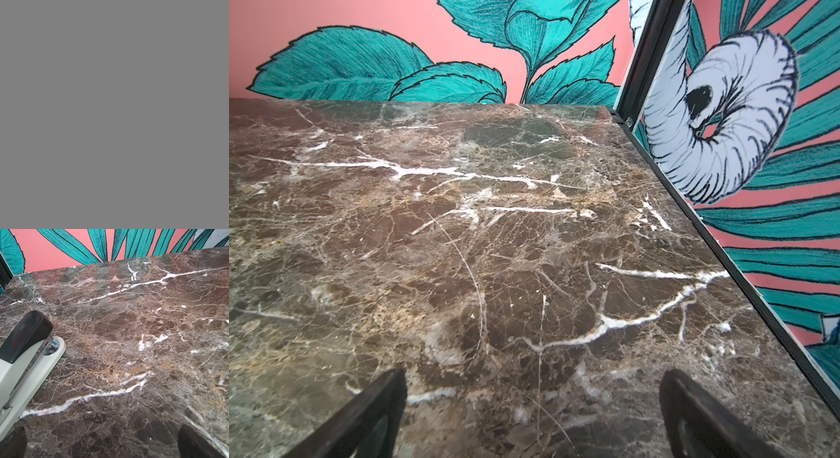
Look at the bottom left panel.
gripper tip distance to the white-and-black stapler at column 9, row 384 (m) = 0.113
